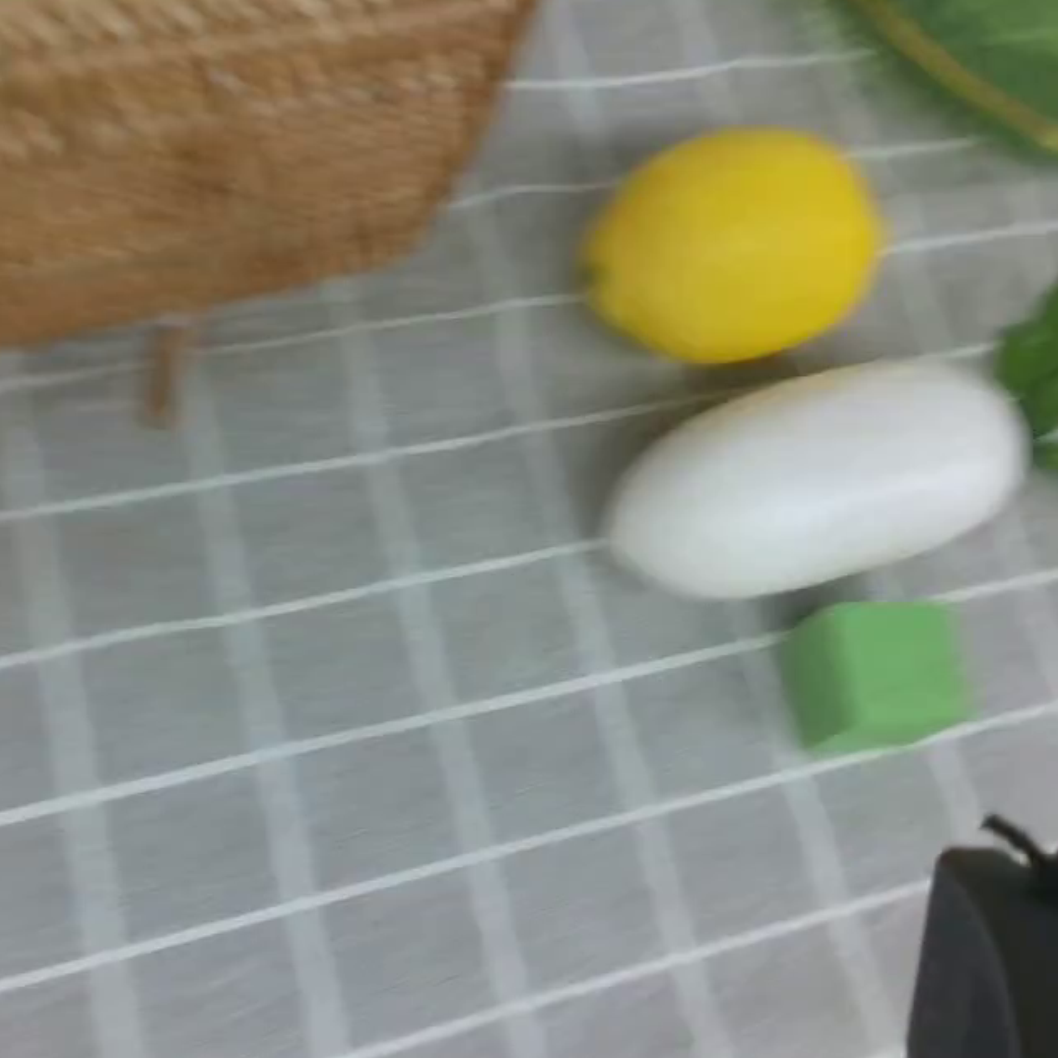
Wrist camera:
**is the white radish near column 853, row 465 over 1 inch wide
True or false?**
True

**is the yellow lemon over 1.5 inches wide
True or false?**
True

**Give the true size of the white radish near column 853, row 465 along its longest axis. Tell me briefly.**
4.7 inches end to end.

